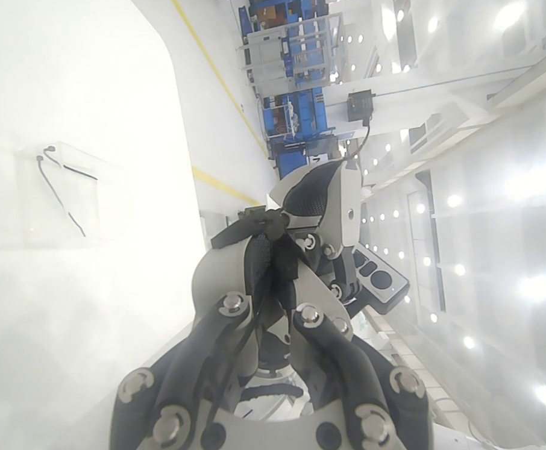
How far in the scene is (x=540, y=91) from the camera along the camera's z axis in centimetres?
578.3

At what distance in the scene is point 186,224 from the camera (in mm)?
579

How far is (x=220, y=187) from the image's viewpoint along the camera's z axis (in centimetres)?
283.6

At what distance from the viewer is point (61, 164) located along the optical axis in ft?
1.01

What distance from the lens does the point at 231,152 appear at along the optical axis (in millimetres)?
3441

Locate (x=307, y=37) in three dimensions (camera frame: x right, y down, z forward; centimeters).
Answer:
(65.5, -342.7, 527.1)

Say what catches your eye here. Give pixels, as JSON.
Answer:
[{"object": "clear flat plate", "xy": [9, 199]}, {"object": "tie", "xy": [236, 234]}]

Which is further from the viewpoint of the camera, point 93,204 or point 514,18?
point 514,18

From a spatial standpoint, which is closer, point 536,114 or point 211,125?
point 211,125

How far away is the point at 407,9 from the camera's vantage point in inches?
305.77

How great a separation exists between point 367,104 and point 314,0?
2.47 metres

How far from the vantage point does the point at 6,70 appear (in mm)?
270

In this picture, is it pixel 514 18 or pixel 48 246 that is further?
pixel 514 18

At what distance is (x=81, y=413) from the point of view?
0.905 feet

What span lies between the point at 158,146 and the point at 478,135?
9.41 metres

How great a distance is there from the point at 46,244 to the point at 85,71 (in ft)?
0.78

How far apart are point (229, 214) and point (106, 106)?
260.1cm

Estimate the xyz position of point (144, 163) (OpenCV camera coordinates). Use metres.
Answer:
(-0.214, -0.099, 0.464)
